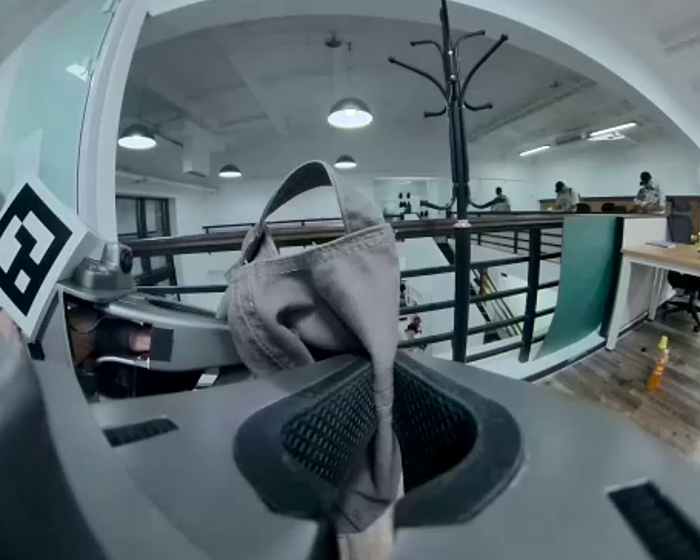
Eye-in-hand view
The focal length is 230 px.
| closest to lens, the point at (294, 28) or the point at (426, 254) | the point at (294, 28) |
| depth to the cloth | 0.11 m |
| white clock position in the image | not in the image |
| the point at (285, 85) depth estimate | 2.91 m |
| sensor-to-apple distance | not in this picture |
